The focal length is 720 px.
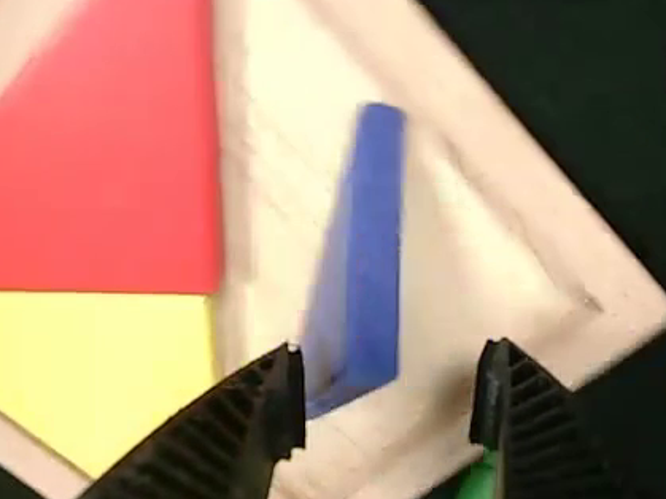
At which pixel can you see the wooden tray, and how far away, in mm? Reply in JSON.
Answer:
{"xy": [588, 263], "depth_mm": 135}

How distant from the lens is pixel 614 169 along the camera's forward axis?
13.2 centimetres

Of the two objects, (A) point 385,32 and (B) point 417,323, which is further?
(B) point 417,323

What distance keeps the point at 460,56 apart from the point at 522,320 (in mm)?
51

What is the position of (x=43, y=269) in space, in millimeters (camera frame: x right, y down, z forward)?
(-54, 4, 135)

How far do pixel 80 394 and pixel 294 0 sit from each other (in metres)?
0.088

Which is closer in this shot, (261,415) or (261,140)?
(261,415)

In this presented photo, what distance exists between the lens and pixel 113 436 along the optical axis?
0.494 ft

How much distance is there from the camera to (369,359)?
113 millimetres

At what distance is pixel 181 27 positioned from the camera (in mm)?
120

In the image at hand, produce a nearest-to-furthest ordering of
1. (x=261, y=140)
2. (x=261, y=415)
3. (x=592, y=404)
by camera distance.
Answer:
(x=261, y=415)
(x=261, y=140)
(x=592, y=404)

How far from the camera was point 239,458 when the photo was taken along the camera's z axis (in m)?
0.098

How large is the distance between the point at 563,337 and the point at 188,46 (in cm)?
8.7

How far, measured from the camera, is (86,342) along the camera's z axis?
14.3cm

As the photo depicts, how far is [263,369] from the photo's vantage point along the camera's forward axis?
0.121m

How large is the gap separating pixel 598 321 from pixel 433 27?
0.064 m

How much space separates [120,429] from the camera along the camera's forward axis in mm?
150

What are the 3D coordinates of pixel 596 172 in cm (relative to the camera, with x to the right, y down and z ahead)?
(4.8, -1.4, 13.2)
